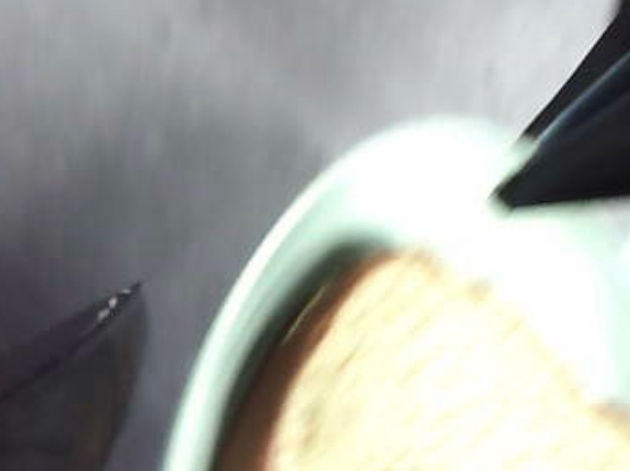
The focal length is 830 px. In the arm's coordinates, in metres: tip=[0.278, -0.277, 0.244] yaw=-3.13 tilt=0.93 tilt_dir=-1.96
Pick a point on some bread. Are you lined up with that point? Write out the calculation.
Bread: pixel (411, 437)
Going straight down, the gripper lands at: (353, 349)
Gap right in the image: about 0.012 m
Gap up in the image: about -0.015 m
Image right, in the arm's axes = (cos(yaw), sin(yaw)) = (cos(-3.13), sin(-3.13)) = (-1.000, -0.012)
Image up, in the arm's axes = (-sin(yaw), cos(yaw)) = (0.012, -1.000)
Move = gap right * image right + gap up * image up = 0.012 * (-1.000, -0.012) + (-0.015) * (0.012, -1.000) = (-0.012, 0.015) m
Target = tip + move = (0.278, -0.277) + (-0.012, 0.015) = (0.266, -0.262) m
Length of the move = sqrt((-0.012)^2 + 0.015^2) = 0.019 m
Lined up (within 0.02 m)? 0.019 < 0.02, so yes
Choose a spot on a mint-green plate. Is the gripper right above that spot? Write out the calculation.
Mint-green plate: pixel (579, 287)
Going straight down, the gripper lands at: (353, 349)
Gap right in the image: about 0.095 m
Gap up in the image: about 0.039 m
Image right, in the arm's axes = (cos(yaw), sin(yaw)) = (cos(-3.13), sin(-3.13)) = (-1.000, -0.012)
Image up, in the arm's axes = (-sin(yaw), cos(yaw)) = (0.012, -1.000)
Move = gap right * image right + gap up * image up = 0.095 * (-1.000, -0.012) + 0.039 * (0.012, -1.000) = (-0.095, -0.040) m
Target = tip + move = (0.278, -0.277) + (-0.095, -0.040) = (0.183, -0.317) m
Length of the move = sqrt((-0.095)^2 + (-0.040)^2) = 0.103 m
Lined up (within 0.02 m)? 0.103 >= 0.02, so no
